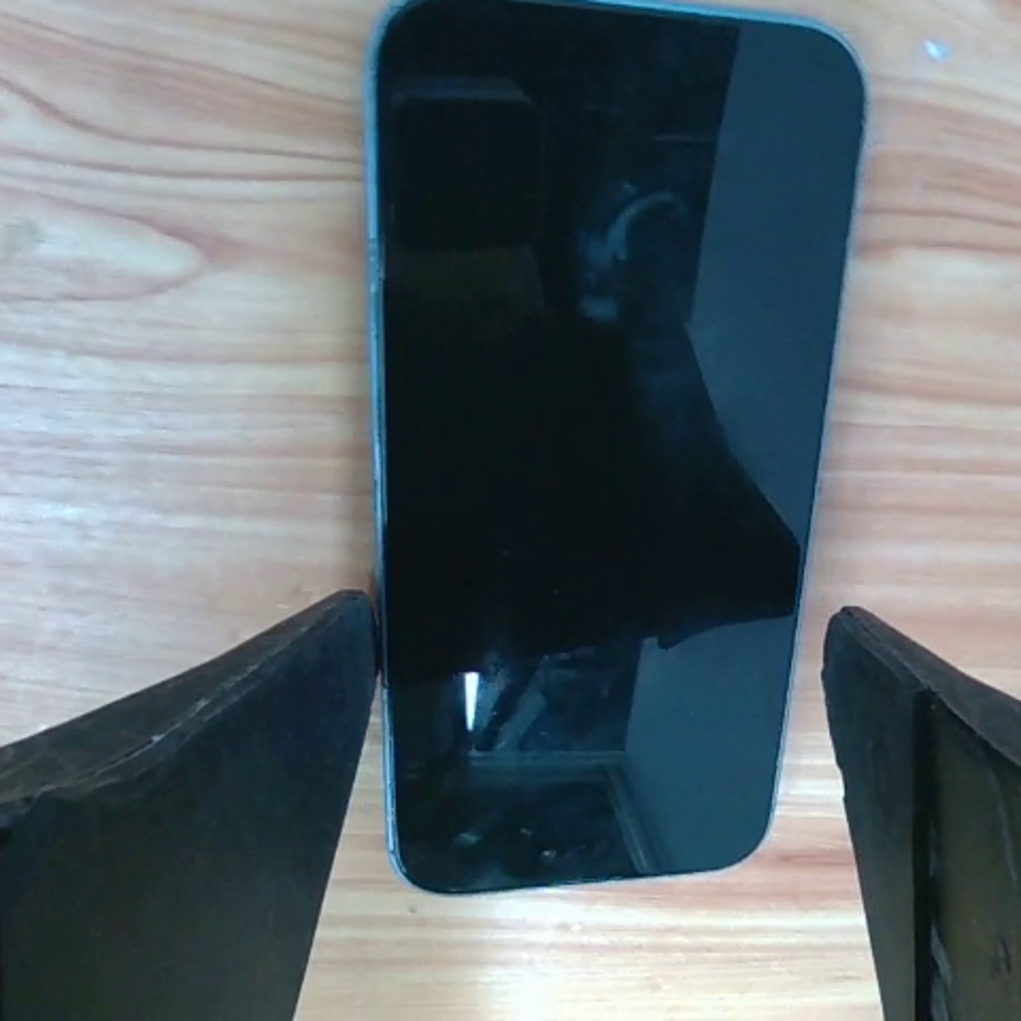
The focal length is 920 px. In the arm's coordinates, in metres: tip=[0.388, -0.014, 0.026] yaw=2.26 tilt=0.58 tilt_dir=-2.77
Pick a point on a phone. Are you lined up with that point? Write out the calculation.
Phone: pixel (613, 143)
Spot straight below the gripper: (590, 597)
Gap right in the image ≈ 0.005 m
Gap up in the image ≈ 0.072 m
Image right, in the arm's axes = (cos(yaw), sin(yaw)) = (cos(2.26), sin(2.26)) = (-0.636, 0.772)
Image up, in the arm's axes = (-sin(yaw), cos(yaw)) = (-0.772, -0.636)
Move = gap right × image right + gap up × image up = 0.005 × (-0.636, 0.772) + 0.072 × (-0.772, -0.636) = (-0.059, -0.042) m
Goal = tip + move = (0.388, -0.014) + (-0.059, -0.042) = (0.329, -0.056) m
Length of the move = √((-0.059)² + (-0.042)²) = 0.072 m
Lined up (within 0.02 m)? 0.072 ≥ 0.02, so no
